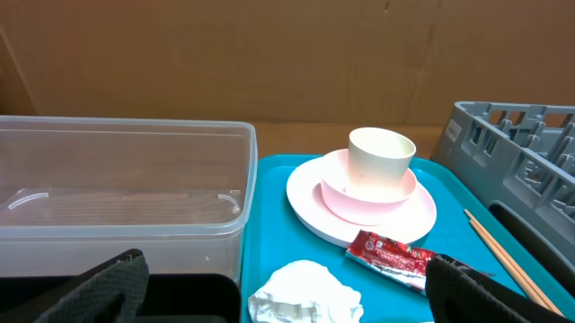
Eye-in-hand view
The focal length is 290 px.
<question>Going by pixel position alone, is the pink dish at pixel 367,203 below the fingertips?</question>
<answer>Nope.</answer>
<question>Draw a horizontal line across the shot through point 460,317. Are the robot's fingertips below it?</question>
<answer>Nope.</answer>
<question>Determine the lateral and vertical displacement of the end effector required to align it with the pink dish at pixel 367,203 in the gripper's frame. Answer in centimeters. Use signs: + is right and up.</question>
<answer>[9, -11]</answer>
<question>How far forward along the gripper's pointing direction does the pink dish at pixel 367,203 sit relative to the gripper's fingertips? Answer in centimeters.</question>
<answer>20</answer>
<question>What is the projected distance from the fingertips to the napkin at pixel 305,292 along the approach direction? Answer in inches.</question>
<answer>3</answer>
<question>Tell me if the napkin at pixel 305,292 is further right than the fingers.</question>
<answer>Yep.</answer>
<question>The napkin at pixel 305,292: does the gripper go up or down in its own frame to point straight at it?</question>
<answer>down</answer>
